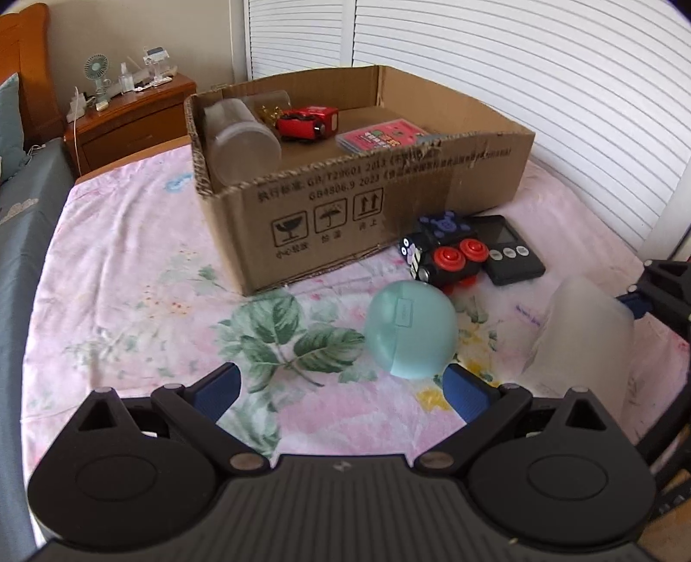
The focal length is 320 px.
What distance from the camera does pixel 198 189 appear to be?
14.2 centimetres

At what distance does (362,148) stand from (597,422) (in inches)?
10.36

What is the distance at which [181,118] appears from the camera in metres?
0.877

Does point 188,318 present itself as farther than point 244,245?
Yes

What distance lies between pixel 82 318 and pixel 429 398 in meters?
0.237

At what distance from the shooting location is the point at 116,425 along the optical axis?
63 millimetres

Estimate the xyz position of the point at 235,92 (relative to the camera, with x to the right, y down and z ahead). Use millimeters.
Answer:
(-120, -223, 299)

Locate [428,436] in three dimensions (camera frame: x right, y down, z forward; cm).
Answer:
(4.3, 7.3, 14.5)

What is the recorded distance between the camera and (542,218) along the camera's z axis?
0.265 metres

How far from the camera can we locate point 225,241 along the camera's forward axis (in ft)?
0.509

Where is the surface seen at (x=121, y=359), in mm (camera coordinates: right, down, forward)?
(-136, 43, 162)

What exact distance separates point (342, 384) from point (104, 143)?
3.573ft

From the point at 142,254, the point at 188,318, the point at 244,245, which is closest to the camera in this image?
the point at 244,245

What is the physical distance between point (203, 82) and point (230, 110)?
1.301m

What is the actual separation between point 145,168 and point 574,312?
42.3 centimetres

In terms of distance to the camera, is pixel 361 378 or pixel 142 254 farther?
pixel 142 254

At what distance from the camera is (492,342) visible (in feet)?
0.591

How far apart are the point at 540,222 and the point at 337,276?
0.207 metres

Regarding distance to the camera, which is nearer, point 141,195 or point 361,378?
point 361,378

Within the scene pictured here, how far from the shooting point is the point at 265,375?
16.4 cm

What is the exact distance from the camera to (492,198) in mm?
242

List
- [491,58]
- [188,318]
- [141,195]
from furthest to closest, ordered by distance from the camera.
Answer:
[491,58] → [141,195] → [188,318]

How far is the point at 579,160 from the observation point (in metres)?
0.377
